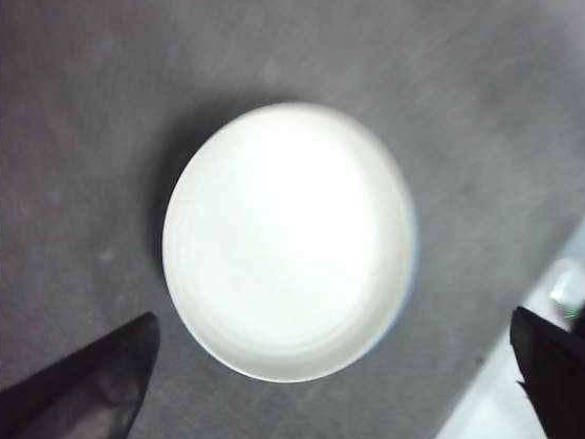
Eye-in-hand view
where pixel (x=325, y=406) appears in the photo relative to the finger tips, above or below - below
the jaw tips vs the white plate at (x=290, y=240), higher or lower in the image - lower
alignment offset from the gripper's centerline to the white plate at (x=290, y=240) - 3.7 cm left, then 8.3 cm down
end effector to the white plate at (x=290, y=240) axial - 23.5 cm
